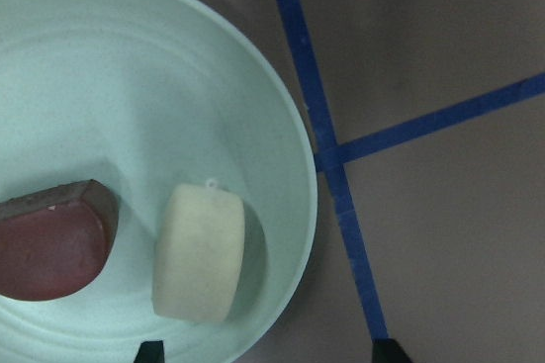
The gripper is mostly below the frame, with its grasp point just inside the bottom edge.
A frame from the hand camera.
The fingertips would draw level with the cream bun located at <202, 251> after a forward move of 5.2 cm.
Looking through the camera, the green plate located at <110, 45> is about 19.6 cm away.
In the tool frame, the cream bun located at <202, 251>'s up/down displacement from the approach line is 2.7 cm up.
Measured against the claw, the green plate lies left.
In the wrist view, the vertical jog that puts the tool tip in line with the dark bun located at <35, 251> is 3.3 cm up.
To be aimed dead at the green plate, I should move in my camera view up.
